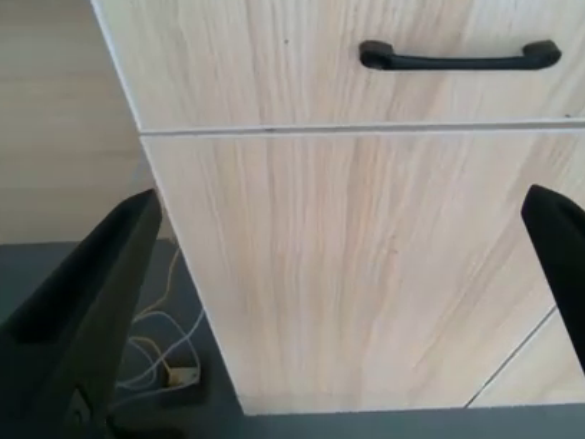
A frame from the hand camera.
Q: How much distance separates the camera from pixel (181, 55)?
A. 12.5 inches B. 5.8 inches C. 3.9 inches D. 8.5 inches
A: A
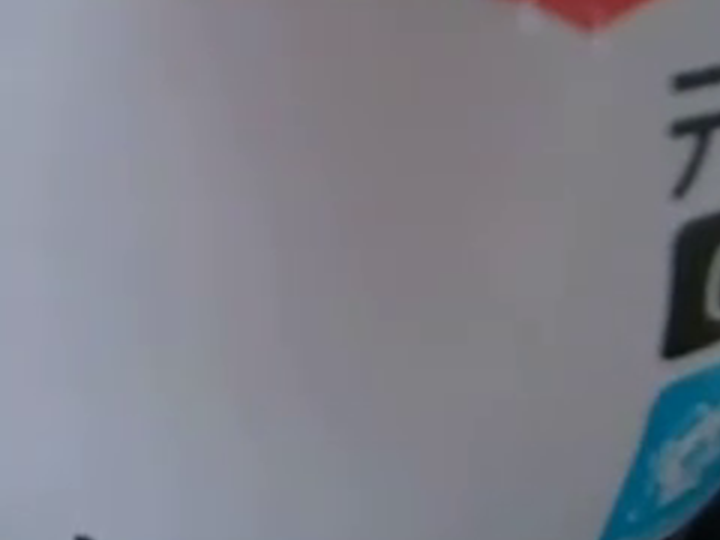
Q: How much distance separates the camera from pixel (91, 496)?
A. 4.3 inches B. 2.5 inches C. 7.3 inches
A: B
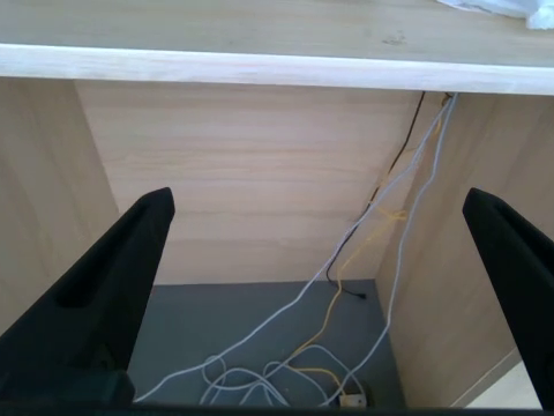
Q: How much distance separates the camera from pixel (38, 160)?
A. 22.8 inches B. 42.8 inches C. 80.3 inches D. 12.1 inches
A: A
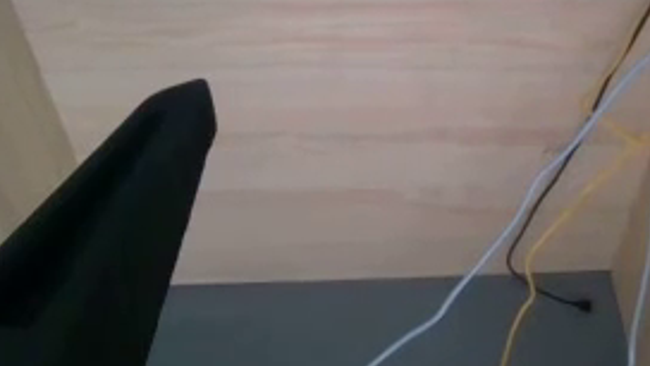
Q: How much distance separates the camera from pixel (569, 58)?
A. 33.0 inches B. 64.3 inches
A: A
